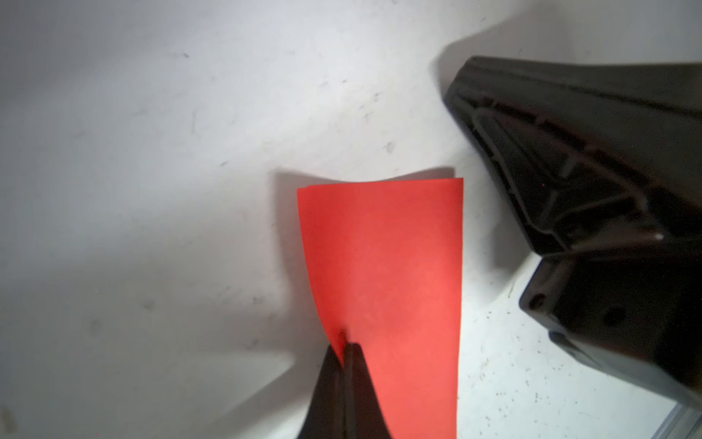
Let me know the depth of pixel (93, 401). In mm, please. 73 mm
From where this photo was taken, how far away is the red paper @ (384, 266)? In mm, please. 97 mm
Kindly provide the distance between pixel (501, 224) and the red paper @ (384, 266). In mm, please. 62 mm
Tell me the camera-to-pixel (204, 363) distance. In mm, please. 82 mm
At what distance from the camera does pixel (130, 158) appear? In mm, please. 68 mm
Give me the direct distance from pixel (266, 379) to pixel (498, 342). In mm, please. 112 mm
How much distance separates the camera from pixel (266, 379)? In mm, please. 90 mm
